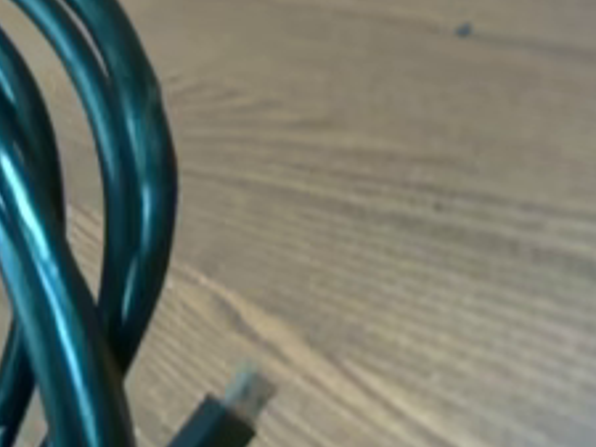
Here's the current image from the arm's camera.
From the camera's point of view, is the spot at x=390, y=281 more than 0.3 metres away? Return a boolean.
True
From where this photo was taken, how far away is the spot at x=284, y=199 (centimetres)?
~47.3 centimetres
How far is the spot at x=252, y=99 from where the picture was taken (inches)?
~21.5 inches
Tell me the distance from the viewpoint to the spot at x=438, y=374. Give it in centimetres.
~37.0 centimetres
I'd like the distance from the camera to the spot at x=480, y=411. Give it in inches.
~13.9 inches
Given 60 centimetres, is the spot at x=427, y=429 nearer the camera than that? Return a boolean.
True
